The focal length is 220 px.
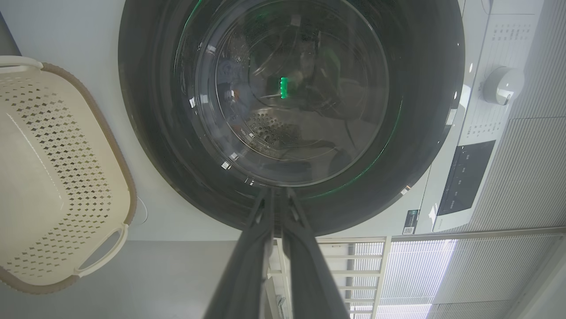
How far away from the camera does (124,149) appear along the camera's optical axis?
42.1 centimetres

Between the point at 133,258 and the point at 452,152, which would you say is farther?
the point at 133,258

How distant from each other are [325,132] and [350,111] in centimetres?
5.6

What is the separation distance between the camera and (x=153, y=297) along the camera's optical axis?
2.221 feet

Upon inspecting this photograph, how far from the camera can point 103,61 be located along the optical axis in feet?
1.183

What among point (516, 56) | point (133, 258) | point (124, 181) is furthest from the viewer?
point (133, 258)

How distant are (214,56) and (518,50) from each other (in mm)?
474

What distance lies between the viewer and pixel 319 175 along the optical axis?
16.41 inches

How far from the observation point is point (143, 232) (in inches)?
20.64

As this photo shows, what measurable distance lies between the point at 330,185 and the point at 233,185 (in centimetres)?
18.5

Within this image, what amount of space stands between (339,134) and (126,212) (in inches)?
17.02

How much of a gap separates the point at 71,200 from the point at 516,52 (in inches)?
31.70

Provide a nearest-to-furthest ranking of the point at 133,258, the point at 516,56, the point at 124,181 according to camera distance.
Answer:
the point at 516,56, the point at 124,181, the point at 133,258

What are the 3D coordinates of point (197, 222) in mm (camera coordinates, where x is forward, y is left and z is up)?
(486, 193, -118)

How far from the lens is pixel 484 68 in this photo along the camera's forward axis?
1.029 ft

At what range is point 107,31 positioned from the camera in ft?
1.117

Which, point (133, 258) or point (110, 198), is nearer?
point (110, 198)

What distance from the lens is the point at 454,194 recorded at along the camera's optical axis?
15.84 inches

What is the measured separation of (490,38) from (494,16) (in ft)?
0.095

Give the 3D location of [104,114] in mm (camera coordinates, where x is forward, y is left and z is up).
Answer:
(390, 333, 105)

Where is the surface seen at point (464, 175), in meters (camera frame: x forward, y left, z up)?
(0.387, -0.334, -0.009)

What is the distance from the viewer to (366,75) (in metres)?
0.351

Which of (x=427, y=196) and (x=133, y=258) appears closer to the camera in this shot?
(x=427, y=196)
